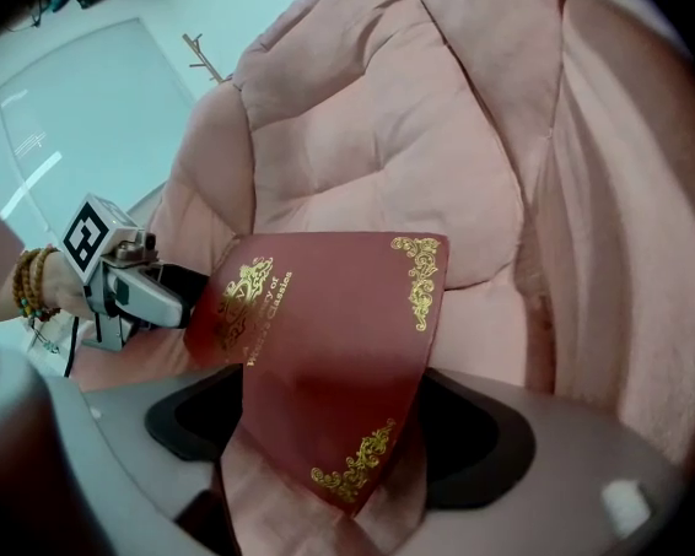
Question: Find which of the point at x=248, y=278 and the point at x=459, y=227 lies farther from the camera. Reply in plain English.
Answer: I think the point at x=248, y=278.

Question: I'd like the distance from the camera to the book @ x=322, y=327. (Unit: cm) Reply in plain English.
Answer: It's about 11.2 cm away.

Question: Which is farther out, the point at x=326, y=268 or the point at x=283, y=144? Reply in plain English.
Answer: That would be the point at x=283, y=144.

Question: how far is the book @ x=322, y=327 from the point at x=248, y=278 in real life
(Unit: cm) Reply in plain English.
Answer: ~10.8 cm

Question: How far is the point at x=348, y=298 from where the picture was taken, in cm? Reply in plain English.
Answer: Somewhere near 11.3 cm.

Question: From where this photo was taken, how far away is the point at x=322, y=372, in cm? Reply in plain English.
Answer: I'd say 9.9 cm.

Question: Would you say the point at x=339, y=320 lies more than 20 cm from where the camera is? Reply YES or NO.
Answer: NO

